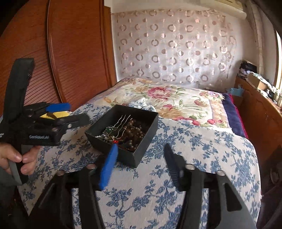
Nearer to camera: the silver hair fork @ (122, 121), or the wooden wardrobe @ (70, 52)?
A) the silver hair fork
B) the wooden wardrobe
Answer: A
What distance is pixel (206, 42) from the camera at?
A) 10.4 inches
B) 49.0 inches
C) 22.5 inches
D) 4.8 inches
Answer: B
Find the distance between the floral quilt @ (176, 100) and the camera.
A) 39.5 inches
B) 22.9 inches
Answer: A
What is the direct line distance between the blue-and-white floral cloth @ (158, 197) and the silver hair fork @ (122, 121)?
A) 15.9 inches
B) 8.2 inches
Answer: B
Is pixel (149, 78) located more distant from the camera compared to the blue-and-white floral cloth @ (158, 197)?
A) No
B) Yes
Answer: B
